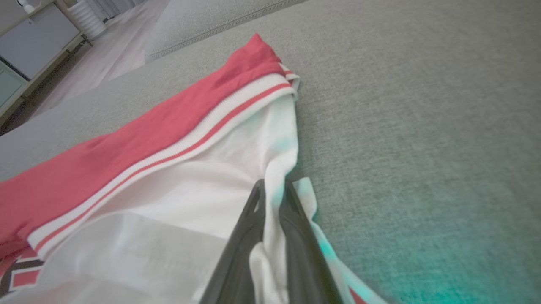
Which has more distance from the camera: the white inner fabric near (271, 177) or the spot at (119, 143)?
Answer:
Of the spot at (119, 143) and the white inner fabric near (271, 177), the camera is farther from the spot at (119, 143).
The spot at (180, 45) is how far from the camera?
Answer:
The spot at (180, 45) appears at a camera distance of 40.3 centimetres.
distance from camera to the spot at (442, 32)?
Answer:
The spot at (442, 32) appears at a camera distance of 12.5 centimetres.
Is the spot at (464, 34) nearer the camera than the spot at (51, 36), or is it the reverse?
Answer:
In this photo, of the spot at (464, 34) and the spot at (51, 36), the one closer to the camera is the spot at (464, 34).
